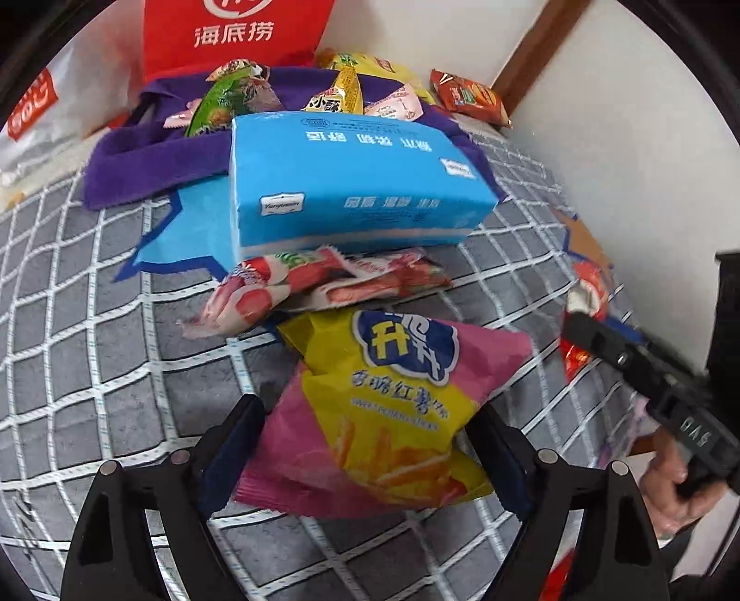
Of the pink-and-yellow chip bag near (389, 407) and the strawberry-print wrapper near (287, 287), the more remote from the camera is the strawberry-print wrapper.
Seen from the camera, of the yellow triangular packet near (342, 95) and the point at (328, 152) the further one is the yellow triangular packet near (342, 95).
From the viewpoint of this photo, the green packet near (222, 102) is 5.1 inches away.
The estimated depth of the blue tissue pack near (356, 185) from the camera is 4.7 inches.
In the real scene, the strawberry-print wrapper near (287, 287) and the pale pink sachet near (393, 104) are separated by 9.1 inches, point to point.
